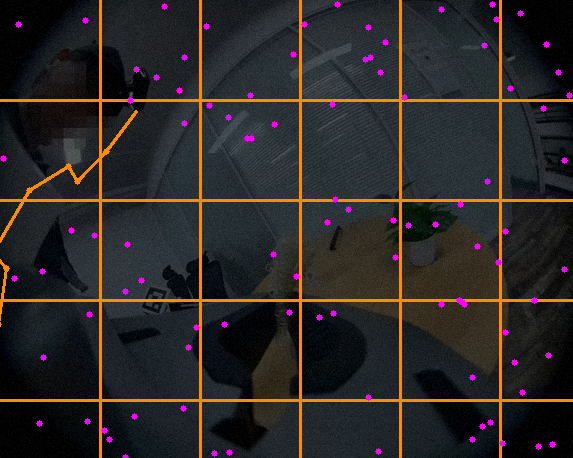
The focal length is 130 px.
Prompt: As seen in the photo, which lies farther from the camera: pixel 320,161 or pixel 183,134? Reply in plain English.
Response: That's pixel 183,134.

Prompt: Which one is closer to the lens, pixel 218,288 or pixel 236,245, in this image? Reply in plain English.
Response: I'd say pixel 218,288.

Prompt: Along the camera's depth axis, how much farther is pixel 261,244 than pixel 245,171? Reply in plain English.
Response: It's 213 millimeters deeper.

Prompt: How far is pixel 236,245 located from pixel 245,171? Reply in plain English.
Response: Straight line: 778 millimeters.

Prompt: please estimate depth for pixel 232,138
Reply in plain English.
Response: Roughly 1005 millimeters from the viewpoint.

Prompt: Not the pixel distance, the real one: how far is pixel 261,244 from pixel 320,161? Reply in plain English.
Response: 889 millimeters

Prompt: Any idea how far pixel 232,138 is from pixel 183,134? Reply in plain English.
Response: Around 790 millimeters.

